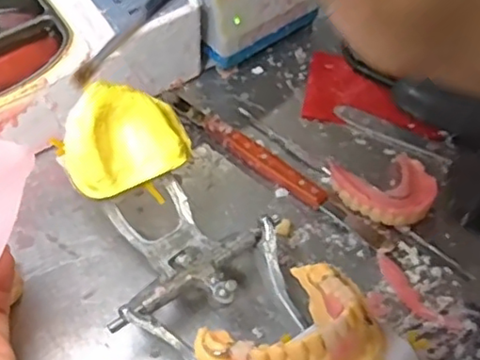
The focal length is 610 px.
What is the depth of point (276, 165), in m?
0.35
